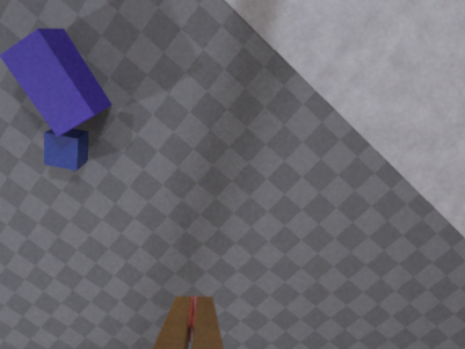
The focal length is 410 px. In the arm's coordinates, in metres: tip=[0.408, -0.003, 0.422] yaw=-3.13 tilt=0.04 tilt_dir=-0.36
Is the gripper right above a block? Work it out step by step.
Block: pixel (56, 79)
Going straight down, the gripper lands at: (223, 125)
Offset right in the picture ≈ -0.150 m
Offset up in the picture ≈ 0.054 m
Picture right, in the arm's axes = (cos(yaw), sin(yaw)) = (cos(-3.13), sin(-3.13)) = (-1.000, -0.012)
Picture up, in the arm's axes = (-sin(yaw), cos(yaw)) = (0.012, -1.000)
Move = offset right × picture right + offset up × picture up = -0.150 × (-1.000, -0.012) + 0.054 × (0.012, -1.000) = (0.151, -0.052) m
Target = tip + move = (0.408, -0.003) + (0.151, -0.052) = (0.559, -0.055) m
Length of the move = √(0.151² + (-0.052)²) = 0.160 m
Lined up (within 0.02 m)? 0.160 ≥ 0.02, so no
